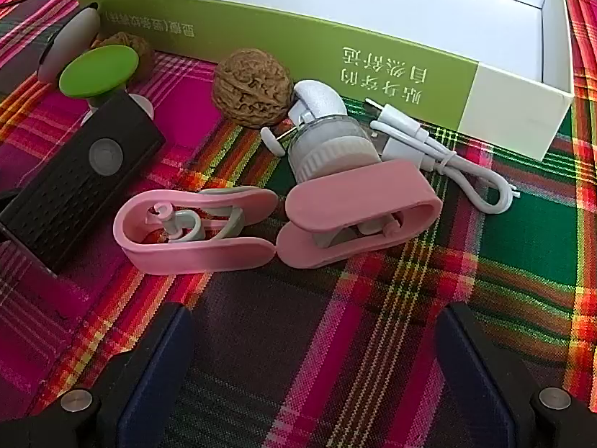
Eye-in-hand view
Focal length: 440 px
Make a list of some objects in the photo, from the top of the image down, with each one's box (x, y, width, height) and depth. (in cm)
green round lid: [58, 44, 81, 55], 15.2 cm
white cable: [370, 106, 149, 109], 15.2 cm
pink clip: [277, 160, 165, 109], 11.7 cm
pink clip: [113, 187, 166, 88], 13.6 cm

